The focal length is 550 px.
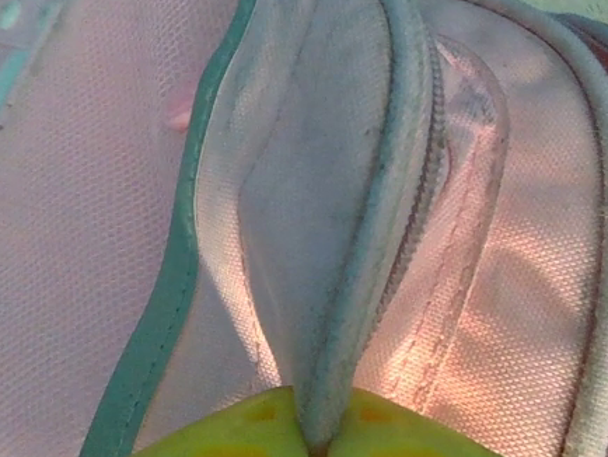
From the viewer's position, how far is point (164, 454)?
0.069m

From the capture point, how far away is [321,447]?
0.233 feet

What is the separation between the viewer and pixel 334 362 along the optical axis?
83 mm

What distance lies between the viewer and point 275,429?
0.247 feet
